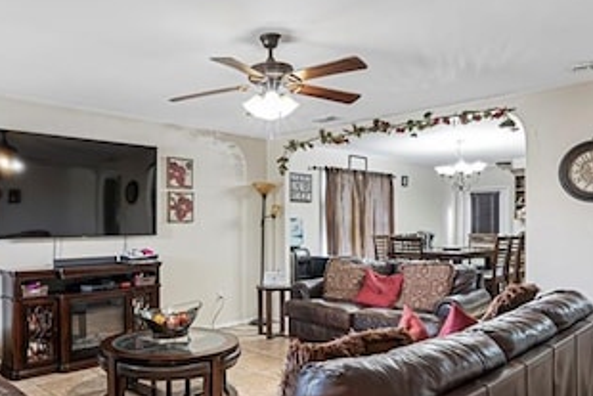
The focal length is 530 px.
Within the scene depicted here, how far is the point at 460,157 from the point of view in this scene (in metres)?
8.95

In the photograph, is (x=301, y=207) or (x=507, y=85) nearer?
(x=507, y=85)

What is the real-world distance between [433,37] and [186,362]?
95.9 inches

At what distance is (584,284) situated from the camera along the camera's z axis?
450 centimetres

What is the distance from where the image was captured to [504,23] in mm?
3190

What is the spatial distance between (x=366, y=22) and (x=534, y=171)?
2.46 meters

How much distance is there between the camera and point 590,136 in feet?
14.8

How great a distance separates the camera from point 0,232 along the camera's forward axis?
4222mm

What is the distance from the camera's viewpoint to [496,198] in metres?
10.8

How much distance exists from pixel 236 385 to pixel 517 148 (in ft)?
20.5

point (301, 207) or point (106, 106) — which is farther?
point (301, 207)

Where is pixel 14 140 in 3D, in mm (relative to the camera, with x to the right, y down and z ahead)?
(-2432, -489, 4318)

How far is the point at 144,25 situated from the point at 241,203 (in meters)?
3.62

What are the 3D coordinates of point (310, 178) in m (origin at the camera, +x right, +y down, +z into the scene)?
(0.16, -0.26, 7.68)

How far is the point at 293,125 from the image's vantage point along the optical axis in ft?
20.1

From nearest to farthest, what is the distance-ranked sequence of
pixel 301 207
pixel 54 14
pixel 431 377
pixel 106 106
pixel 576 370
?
pixel 431 377
pixel 576 370
pixel 54 14
pixel 106 106
pixel 301 207

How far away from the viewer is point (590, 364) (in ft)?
8.19

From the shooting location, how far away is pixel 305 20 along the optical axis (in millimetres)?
2982

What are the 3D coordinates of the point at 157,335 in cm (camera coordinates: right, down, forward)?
(-92, 91, 334)

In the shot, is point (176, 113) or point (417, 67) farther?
point (176, 113)

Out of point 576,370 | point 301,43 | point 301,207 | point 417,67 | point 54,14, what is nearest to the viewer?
point 576,370

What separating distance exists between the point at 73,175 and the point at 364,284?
2.95 metres

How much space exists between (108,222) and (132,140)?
91 cm
